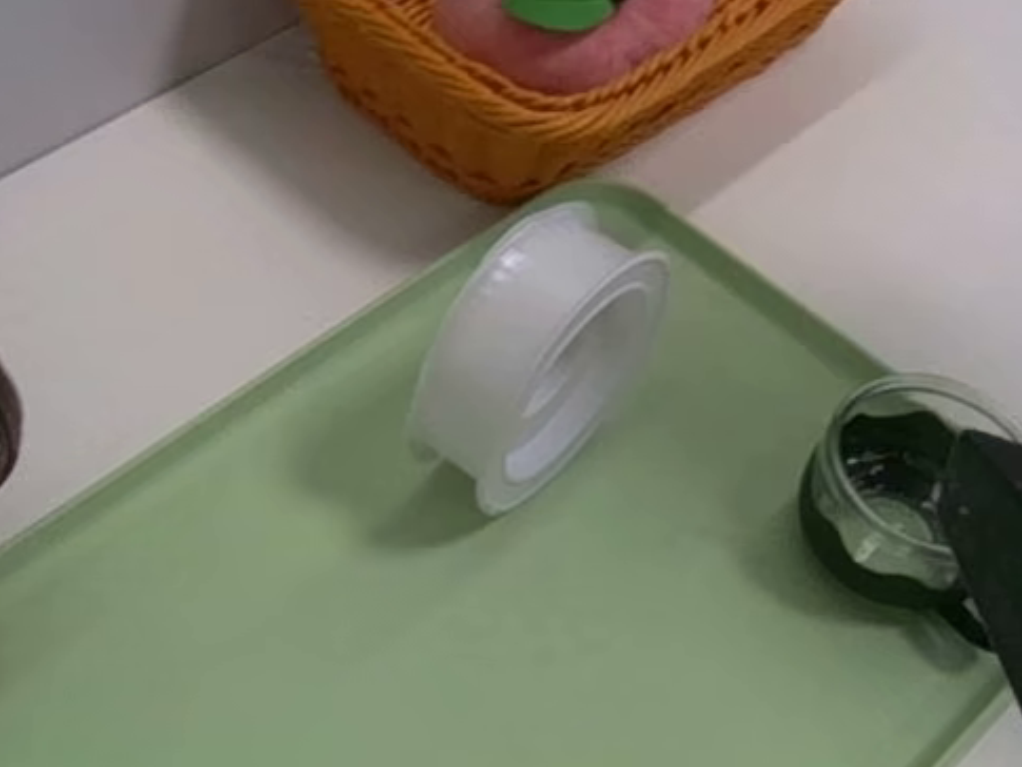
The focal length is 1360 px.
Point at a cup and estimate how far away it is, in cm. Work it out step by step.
Position in the image: (890, 437)
Opposite edges: (887, 602), (934, 377)
Apparent size = sqrt((934 - 887)^2 + (602 - 377)^2) = 230 px
Actual size: about 8.5 cm
Depth = focal length * actual size / apparent size = 1360 * 8.5 / 230 = 50.3 cm
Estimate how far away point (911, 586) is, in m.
0.460
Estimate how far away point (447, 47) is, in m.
0.549
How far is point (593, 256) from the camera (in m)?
0.442
